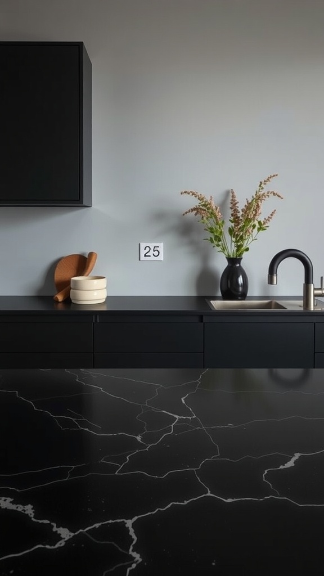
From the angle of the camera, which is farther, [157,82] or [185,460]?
[157,82]

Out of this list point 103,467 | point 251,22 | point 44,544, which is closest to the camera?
point 44,544

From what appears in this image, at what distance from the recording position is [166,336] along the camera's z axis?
2.34 meters

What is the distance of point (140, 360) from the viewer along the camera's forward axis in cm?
234

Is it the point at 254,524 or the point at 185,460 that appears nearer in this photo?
the point at 254,524

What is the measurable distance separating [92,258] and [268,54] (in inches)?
61.0

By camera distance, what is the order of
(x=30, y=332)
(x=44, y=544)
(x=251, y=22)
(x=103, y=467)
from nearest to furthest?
(x=44, y=544), (x=103, y=467), (x=30, y=332), (x=251, y=22)

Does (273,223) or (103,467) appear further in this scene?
(273,223)

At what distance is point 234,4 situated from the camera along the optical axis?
2.77 m

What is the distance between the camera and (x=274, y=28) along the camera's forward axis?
9.12 ft

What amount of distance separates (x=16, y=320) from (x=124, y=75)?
5.07 ft

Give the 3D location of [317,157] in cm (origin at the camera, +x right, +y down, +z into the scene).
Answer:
(91, -76, 284)

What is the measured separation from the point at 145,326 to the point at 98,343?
0.79ft

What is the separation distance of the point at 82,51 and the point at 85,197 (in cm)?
73

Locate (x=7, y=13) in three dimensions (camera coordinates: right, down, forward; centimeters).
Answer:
(-88, -157, 276)

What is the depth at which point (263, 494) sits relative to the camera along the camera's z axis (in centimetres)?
66

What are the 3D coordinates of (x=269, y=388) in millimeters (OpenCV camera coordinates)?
(243, 229, 1099)

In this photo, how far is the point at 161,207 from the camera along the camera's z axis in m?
2.86

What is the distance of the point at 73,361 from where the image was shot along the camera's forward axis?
7.67 ft

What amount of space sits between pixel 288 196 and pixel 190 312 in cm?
104

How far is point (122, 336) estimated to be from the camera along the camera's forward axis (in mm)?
2332

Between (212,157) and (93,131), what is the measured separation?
0.71 metres

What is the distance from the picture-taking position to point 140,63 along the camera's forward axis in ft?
9.18
